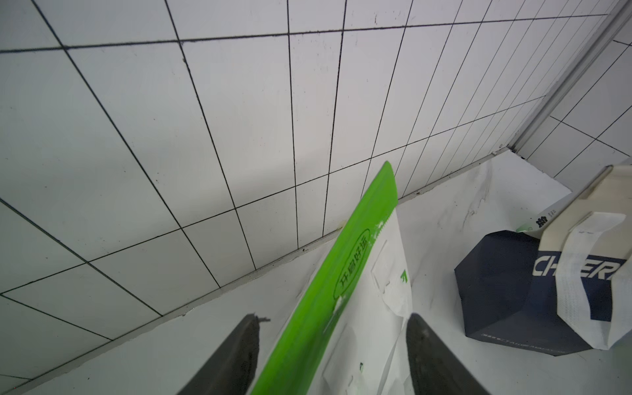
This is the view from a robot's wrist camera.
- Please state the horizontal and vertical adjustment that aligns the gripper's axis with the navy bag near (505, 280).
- Right 8.2 inches and down 4.3 inches.
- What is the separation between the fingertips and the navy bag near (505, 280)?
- Roughly 10.6 inches.
